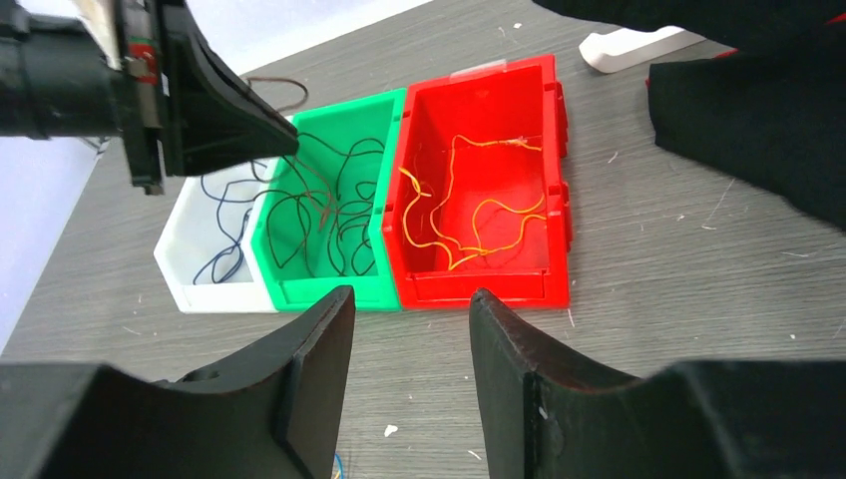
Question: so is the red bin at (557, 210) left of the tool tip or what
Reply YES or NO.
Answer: NO

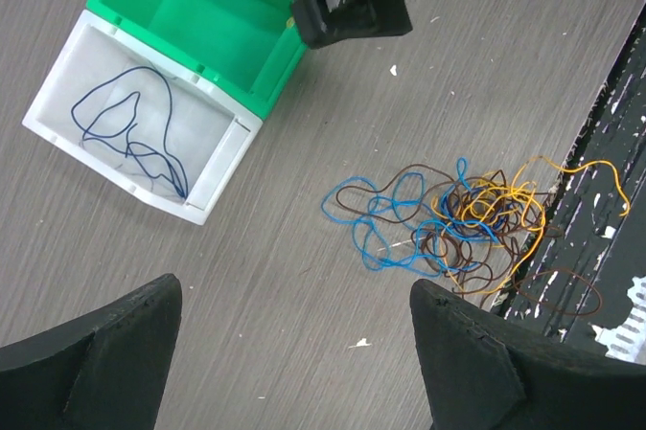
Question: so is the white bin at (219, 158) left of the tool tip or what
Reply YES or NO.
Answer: YES

